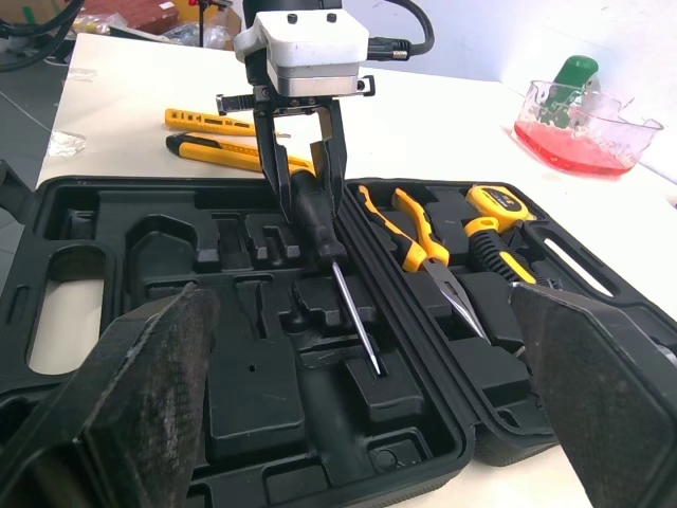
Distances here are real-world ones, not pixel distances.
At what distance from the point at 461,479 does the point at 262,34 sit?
224 mm

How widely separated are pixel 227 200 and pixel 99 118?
200 millimetres

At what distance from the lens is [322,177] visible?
0.938 ft

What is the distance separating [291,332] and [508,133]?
0.530m

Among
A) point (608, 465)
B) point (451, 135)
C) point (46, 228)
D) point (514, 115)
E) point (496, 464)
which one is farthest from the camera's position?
point (514, 115)

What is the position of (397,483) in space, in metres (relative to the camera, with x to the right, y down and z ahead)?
(0.022, 0.086, 0.157)

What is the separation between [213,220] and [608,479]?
248mm

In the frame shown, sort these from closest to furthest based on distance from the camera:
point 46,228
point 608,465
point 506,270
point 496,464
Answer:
1. point 608,465
2. point 496,464
3. point 46,228
4. point 506,270

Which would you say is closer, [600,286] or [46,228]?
[46,228]

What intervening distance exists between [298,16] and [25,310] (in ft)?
0.589

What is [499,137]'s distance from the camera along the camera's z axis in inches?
23.55

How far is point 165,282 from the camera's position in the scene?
0.232m

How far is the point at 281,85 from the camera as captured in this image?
0.633 feet

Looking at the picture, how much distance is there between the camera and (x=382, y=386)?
197 millimetres

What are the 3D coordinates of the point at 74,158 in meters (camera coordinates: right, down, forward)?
(-0.213, -0.079, 0.331)

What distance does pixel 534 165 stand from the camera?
1.766 ft

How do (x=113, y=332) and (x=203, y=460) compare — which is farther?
(x=203, y=460)

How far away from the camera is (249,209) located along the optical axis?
11.97 inches

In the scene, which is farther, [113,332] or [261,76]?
[261,76]

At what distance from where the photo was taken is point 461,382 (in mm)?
201

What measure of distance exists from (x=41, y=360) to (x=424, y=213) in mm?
251

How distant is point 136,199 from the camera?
0.886 feet

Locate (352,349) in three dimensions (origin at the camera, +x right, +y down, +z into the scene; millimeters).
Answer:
(7, 49, 219)
